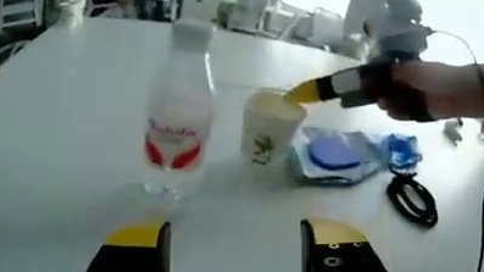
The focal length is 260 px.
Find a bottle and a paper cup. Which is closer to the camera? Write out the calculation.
Bottle: pixel (181, 117), depth ≈ 18.3 cm
Paper cup: pixel (272, 118), depth ≈ 26.4 cm
Comparison: 18.3 < 26.4
Closer: bottle
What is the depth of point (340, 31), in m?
2.335
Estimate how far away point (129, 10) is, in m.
2.471
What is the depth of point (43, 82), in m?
0.391
